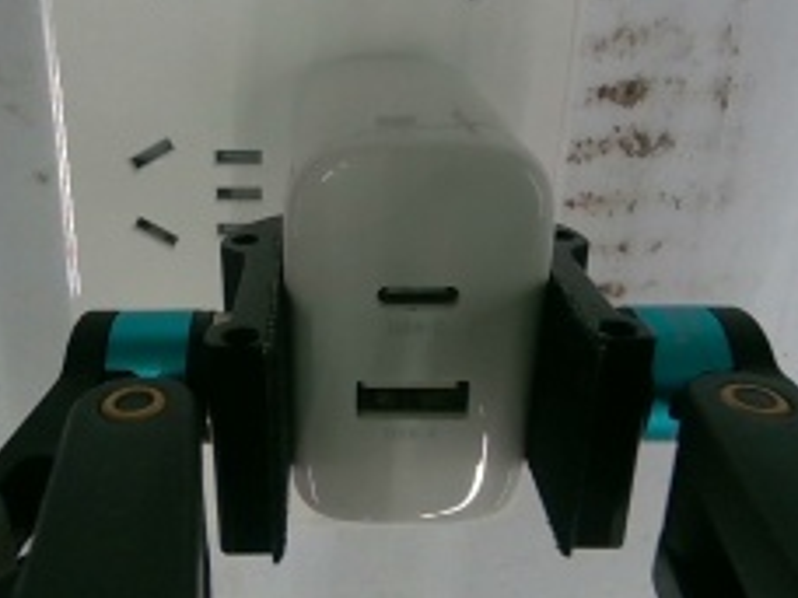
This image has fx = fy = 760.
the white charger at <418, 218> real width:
30 millimeters.
